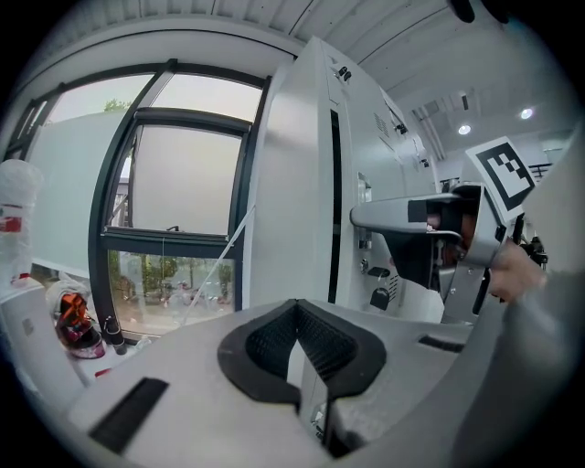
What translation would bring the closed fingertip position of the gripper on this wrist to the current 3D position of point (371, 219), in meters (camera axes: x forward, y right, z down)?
(0.017, 0.070, -0.066)

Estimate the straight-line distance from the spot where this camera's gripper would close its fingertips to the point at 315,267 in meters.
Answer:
0.068

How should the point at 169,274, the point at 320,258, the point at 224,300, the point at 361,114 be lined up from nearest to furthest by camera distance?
1. the point at 320,258
2. the point at 361,114
3. the point at 169,274
4. the point at 224,300

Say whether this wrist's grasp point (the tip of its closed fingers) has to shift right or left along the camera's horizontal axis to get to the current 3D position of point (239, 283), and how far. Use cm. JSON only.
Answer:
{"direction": "left", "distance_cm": 31.9}

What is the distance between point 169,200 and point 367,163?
1060mm

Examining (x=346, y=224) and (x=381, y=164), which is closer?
(x=346, y=224)

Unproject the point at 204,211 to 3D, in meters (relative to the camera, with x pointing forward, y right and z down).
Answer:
(0.796, -0.577, -0.133)

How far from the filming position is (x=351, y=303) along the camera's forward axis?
6.31 inches

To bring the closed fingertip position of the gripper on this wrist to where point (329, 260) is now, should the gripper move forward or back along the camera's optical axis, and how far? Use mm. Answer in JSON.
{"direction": "forward", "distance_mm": 71}

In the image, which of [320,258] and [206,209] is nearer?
[320,258]

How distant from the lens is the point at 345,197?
189 millimetres

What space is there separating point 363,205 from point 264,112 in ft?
3.590

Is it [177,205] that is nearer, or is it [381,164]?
[381,164]

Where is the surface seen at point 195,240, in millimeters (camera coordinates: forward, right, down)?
(670, -546, 48)

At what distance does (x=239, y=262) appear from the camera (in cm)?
74.9

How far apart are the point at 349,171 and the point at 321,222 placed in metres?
0.098

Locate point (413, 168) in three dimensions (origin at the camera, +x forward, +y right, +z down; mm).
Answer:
(395, 450, -239)

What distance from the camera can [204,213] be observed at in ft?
2.611

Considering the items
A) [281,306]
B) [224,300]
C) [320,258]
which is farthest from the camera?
[224,300]

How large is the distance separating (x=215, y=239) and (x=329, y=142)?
76.9cm

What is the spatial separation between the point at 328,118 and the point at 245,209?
26.89 inches

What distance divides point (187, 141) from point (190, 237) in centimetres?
67.3

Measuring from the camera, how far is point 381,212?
4.61 inches

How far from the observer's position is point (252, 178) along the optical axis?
0.774 metres

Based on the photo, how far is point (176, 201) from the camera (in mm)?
726

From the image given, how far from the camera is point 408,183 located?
339mm

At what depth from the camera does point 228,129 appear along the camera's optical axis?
781mm
